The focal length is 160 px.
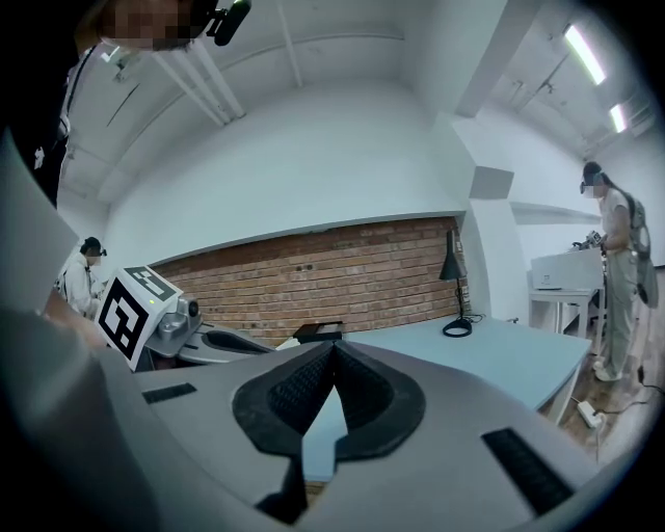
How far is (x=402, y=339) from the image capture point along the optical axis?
71.2cm

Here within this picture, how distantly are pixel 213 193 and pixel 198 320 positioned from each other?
1324 mm

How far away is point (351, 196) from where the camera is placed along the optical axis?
2.922 ft

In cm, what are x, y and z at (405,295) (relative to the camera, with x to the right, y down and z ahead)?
(45.2, 20.3, 93.2)

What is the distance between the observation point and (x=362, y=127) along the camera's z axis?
947 mm

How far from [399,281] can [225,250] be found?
1.282m

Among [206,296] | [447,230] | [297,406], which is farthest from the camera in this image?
[206,296]

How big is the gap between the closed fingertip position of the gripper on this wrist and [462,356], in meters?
0.635

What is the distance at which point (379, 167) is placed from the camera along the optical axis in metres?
0.898

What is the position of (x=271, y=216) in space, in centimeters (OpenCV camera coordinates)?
(-39.4, -29.6, 92.4)

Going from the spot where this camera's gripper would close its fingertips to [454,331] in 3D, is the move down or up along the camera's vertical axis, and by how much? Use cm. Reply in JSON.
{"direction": "down", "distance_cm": 28.4}

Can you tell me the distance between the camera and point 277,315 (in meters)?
0.990

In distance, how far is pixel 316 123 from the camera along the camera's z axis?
3.234 ft

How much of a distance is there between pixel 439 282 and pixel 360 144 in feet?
3.536

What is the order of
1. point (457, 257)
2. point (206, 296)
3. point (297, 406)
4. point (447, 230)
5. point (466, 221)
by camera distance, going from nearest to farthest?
point (297, 406), point (457, 257), point (466, 221), point (447, 230), point (206, 296)

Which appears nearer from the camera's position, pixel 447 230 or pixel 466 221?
pixel 466 221

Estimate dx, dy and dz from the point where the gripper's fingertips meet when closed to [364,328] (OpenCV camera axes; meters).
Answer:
(0.194, 0.357, 0.826)

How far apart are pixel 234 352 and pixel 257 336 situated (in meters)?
1.054

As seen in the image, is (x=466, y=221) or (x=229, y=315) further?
(x=229, y=315)

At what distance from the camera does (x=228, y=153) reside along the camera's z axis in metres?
1.041

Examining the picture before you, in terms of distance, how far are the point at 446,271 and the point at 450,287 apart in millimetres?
365

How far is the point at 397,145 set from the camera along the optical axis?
2.978ft

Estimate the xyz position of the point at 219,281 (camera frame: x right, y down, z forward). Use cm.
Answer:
(-89.2, 13.5, 105.8)

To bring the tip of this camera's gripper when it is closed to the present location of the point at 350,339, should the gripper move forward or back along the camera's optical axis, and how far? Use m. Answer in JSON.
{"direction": "forward", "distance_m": 0.726}

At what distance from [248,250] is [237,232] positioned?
170mm

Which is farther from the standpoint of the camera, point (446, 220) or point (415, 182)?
point (446, 220)

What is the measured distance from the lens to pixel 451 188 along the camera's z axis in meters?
0.847
